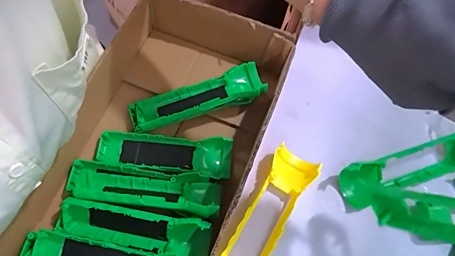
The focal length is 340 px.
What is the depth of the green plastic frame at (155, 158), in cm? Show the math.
Opposite edges: (98, 140), (230, 160)
Real span ≈ 17.0 cm
Span in pixels = √((230 − 98)² + (160 − 140)²) = 134 px
Depth = focal length × real span ÷ span in pixels = 340 × 17.0 ÷ 134 = 43.1 cm
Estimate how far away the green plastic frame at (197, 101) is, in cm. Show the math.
Opposite edges: (131, 122), (260, 79)
Real span ≈ 17.6 cm
Span in pixels = √((260 − 131)² + (122 − 79)²) = 136 px
Depth = focal length × real span ÷ span in pixels = 340 × 17.6 ÷ 136 = 44.0 cm
